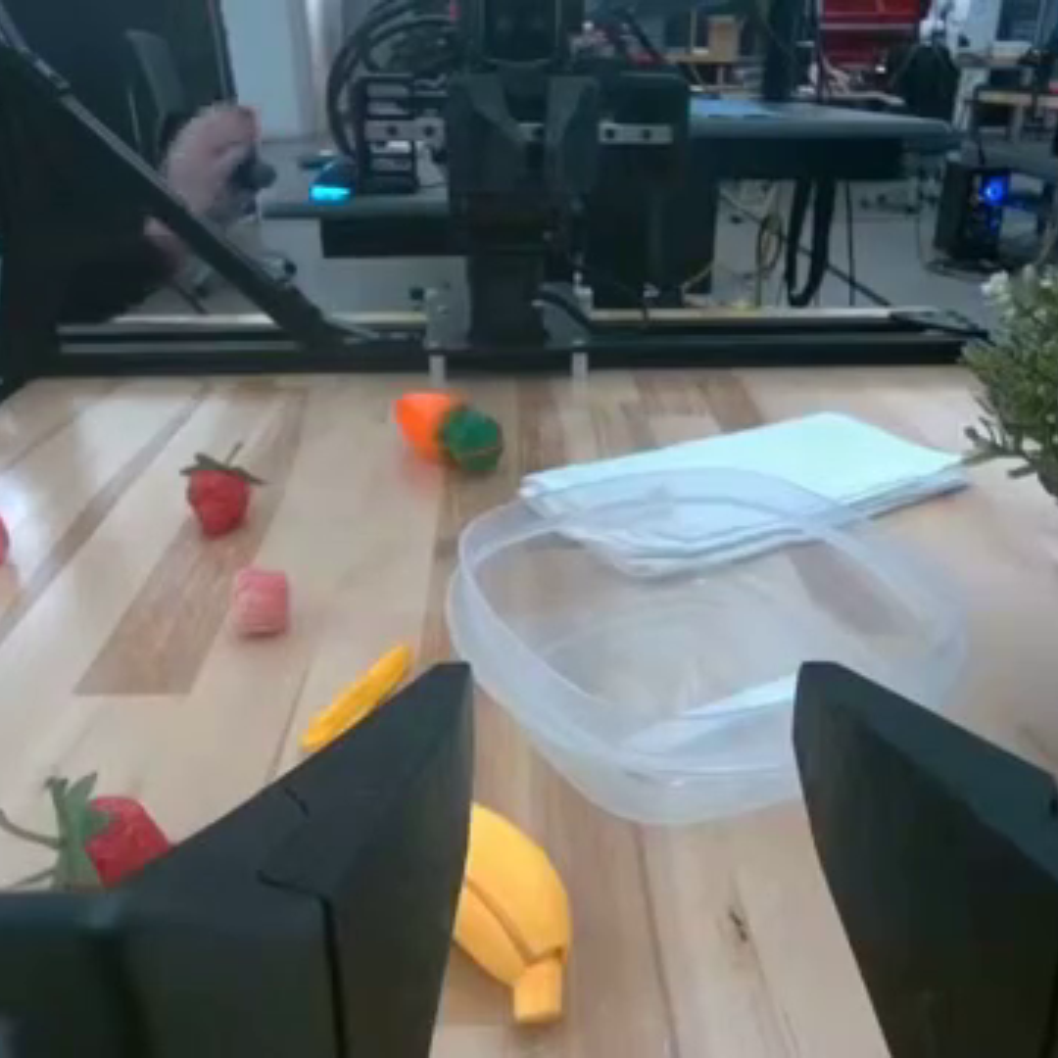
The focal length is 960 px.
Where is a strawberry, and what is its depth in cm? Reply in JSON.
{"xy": [221, 483], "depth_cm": 48.3}
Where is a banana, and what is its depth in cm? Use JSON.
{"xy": [515, 900], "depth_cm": 24.7}
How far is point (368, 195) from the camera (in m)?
1.04
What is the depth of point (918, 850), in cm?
7.8
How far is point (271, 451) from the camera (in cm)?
58.8
